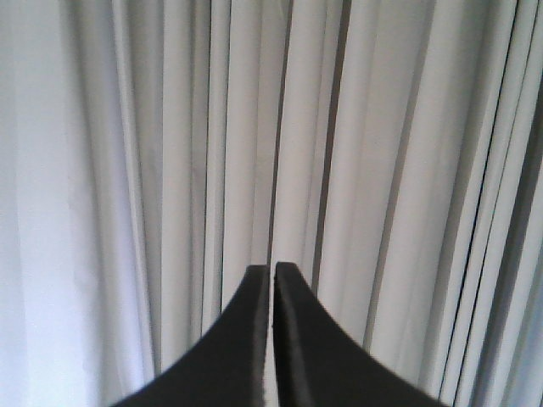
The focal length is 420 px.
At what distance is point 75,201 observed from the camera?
809 millimetres

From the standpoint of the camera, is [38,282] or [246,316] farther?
[38,282]

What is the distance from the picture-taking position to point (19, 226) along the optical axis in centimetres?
83.4

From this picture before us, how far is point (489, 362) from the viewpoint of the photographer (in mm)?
975

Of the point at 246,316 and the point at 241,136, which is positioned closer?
the point at 246,316

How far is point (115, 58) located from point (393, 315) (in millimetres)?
809

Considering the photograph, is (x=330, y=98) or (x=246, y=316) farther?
(x=330, y=98)

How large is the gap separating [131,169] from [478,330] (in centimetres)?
83.7

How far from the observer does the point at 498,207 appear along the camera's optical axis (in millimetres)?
881

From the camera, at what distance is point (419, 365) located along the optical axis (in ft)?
3.337

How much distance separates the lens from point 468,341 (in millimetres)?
968

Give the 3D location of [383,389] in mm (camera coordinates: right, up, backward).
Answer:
(16, -29, -62)

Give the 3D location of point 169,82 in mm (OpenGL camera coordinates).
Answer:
(-204, 208, -818)

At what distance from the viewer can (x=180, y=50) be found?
0.807 metres

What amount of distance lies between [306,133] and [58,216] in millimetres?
519

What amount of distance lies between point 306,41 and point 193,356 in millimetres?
818

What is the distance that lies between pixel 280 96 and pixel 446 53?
333 millimetres

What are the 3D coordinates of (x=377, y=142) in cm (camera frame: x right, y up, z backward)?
(21.9, 10.1, -88.9)

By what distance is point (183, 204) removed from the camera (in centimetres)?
90.7

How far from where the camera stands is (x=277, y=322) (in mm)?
106

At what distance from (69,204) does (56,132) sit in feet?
0.453
